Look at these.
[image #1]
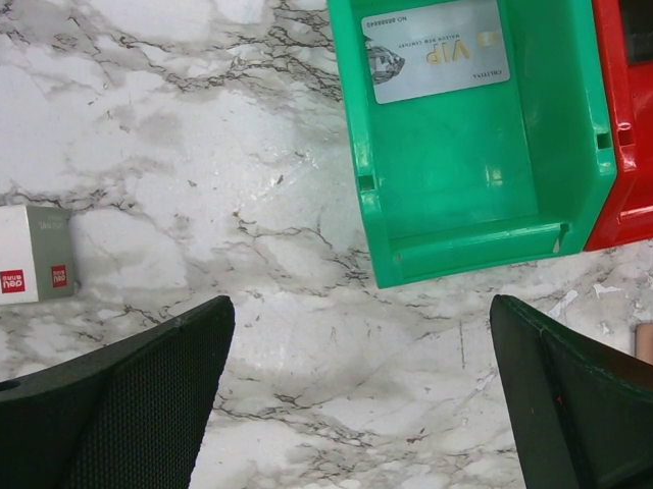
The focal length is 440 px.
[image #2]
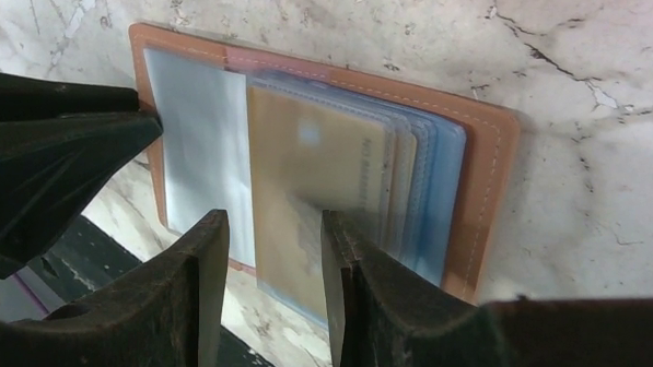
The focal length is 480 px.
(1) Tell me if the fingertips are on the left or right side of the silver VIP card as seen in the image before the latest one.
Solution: left
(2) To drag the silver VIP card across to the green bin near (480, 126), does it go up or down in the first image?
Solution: down
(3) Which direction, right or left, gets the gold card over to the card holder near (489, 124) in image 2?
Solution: right
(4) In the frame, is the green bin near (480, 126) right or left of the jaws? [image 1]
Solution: right
